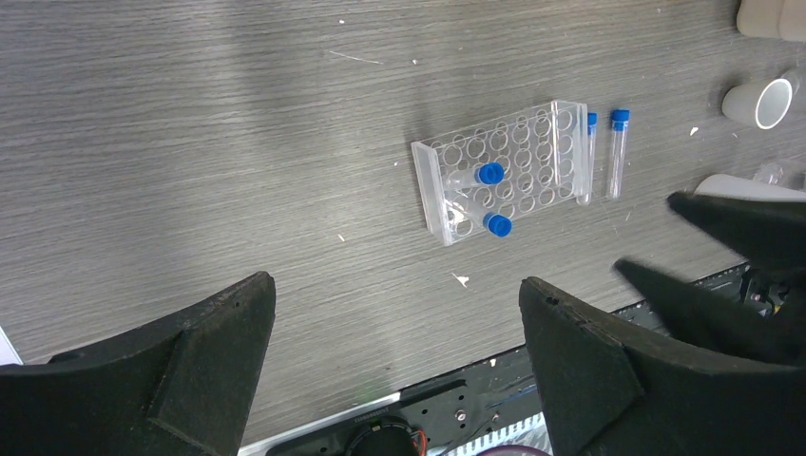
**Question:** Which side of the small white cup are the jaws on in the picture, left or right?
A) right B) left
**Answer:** B)

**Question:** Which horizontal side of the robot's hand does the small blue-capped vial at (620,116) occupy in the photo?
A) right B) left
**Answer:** A)

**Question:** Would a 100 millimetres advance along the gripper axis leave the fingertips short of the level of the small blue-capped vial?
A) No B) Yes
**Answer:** B)

